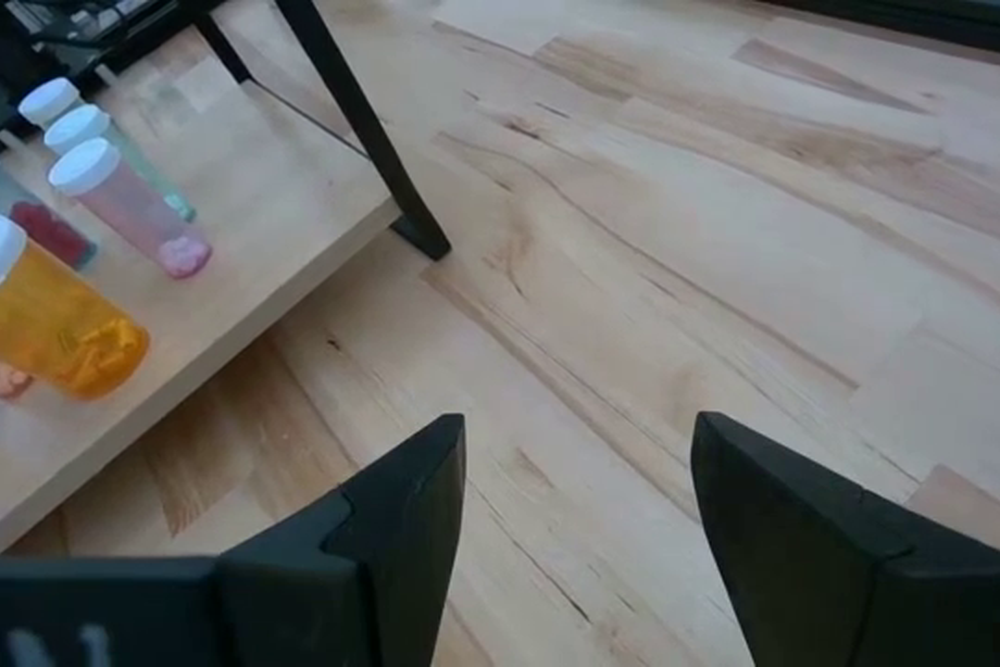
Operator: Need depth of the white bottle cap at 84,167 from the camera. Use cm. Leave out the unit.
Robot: 23.4
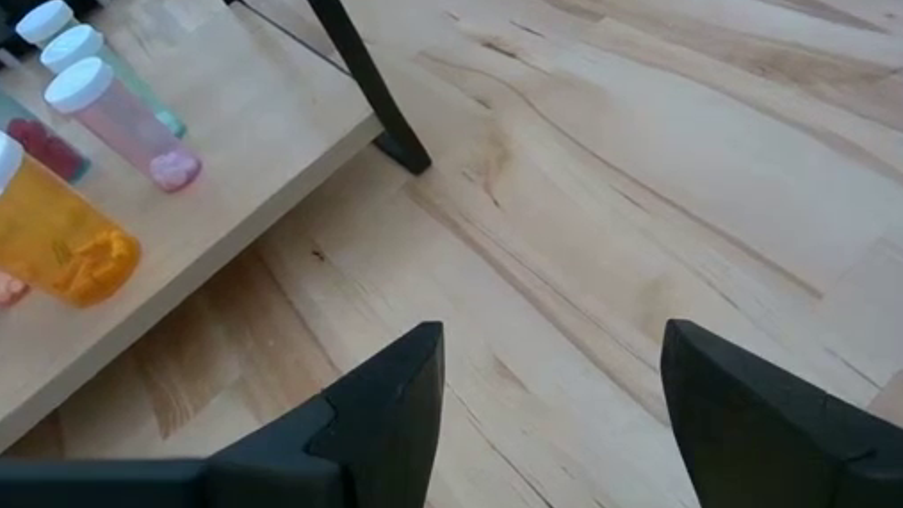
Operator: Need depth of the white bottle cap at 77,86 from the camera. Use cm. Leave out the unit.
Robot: 23.5
